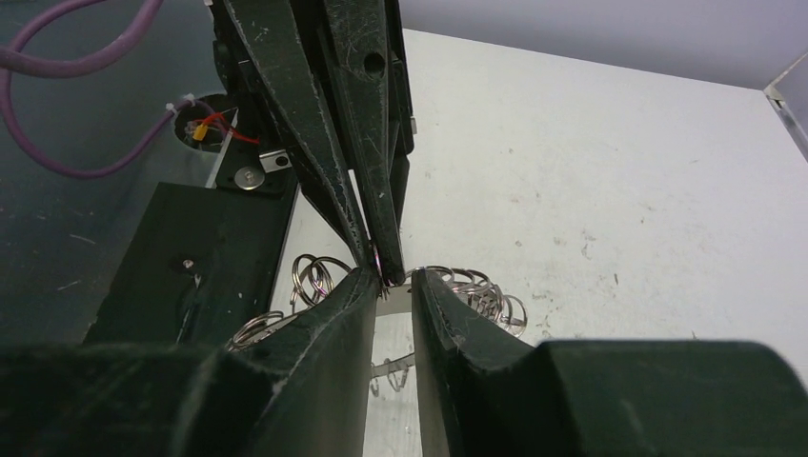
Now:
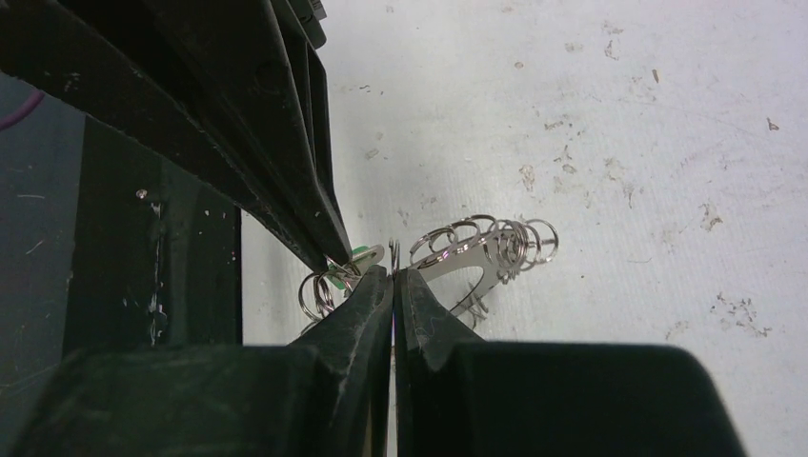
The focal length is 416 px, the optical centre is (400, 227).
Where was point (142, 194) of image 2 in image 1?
[188, 264]
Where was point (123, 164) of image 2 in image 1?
[178, 234]
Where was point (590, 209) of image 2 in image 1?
hidden
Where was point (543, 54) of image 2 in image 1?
[537, 241]
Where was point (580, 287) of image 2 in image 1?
hidden
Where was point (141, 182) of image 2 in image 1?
[191, 254]
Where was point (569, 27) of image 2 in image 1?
[557, 226]
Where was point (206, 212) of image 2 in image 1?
[239, 295]
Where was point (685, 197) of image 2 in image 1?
hidden
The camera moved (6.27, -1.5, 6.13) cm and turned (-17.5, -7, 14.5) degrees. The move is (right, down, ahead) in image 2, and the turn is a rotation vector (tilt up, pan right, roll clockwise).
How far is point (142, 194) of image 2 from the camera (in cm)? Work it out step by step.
Match in image 1: (188, 264)
Lens distortion: small
Corrected for the turn = (188, 264) rotated by (17.5, 7, -14.5) degrees = (247, 182)
Parallax in x = 247 - 142 = 105 px
Pixels from centre = 247 - 400 = -153 px
Depth = (focal length · move right - pixels from centre · move ahead) / parallax = (416 · 6.27 - (-153) · 6.13) / 105 = (2608.32 - (-937.89)) / 105 = 3546.21 / 105 = 33.8 cm
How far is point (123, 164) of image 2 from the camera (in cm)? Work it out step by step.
Match in image 1: (178, 234)
Lens distortion: small
Corrected for the turn = (178, 234) rotated by (17.5, 7, -14.5) degrees = (228, 157)
Parallax in x = 228 - 123 = 105 px
Pixels from centre = 228 - 400 = -172 px
Depth = (focal length · move right - pixels from centre · move ahead) / parallax = (416 · 6.27 - (-172) · 6.13) / 105 = (2608.32 - (-1054.36)) / 105 = 3662.68 / 105 = 34.9 cm
